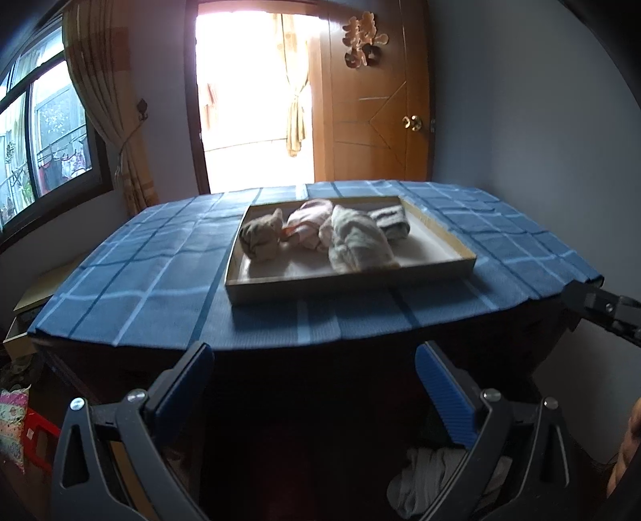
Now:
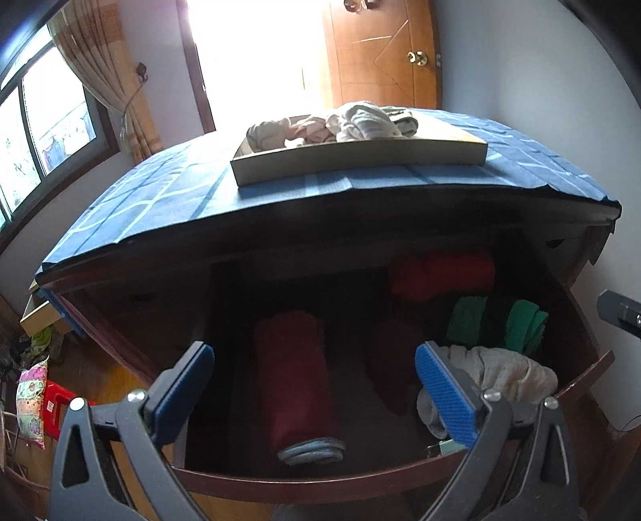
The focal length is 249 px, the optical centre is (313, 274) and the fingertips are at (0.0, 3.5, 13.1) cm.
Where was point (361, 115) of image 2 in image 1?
[355, 237]
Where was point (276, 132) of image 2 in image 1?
[269, 239]
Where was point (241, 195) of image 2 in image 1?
[234, 321]
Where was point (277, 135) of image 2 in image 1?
[269, 242]
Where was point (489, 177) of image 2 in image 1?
[473, 299]
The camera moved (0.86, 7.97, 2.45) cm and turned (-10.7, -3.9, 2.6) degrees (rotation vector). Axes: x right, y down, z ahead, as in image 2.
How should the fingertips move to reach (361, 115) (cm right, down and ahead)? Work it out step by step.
Same point in image 1: (355, 237)
Lens distortion: too large to triangulate
Depth ≈ 22.5 cm
Right of the camera ≈ 5.1 cm
Down from the camera ≈ -17.1 cm
Offset = (right, down, depth) − fingertips = (5.1, -17.1, 22.5) − (0.0, 3.5, 13.1) = (5.1, -20.6, 9.4) cm
Would closing now pinch that exact spot? no
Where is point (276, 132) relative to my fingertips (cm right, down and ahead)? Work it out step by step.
Same point in image 1: (269, 239)
Lens distortion: too large to triangulate
Depth ≈ 28.0 cm
Right of the camera ≈ -4.8 cm
Down from the camera ≈ -18.3 cm
Offset = (right, down, depth) − fingertips = (-4.8, -18.3, 28.0) − (0.0, 3.5, 13.1) = (-4.8, -21.8, 14.9) cm
Would closing now pinch that exact spot? no
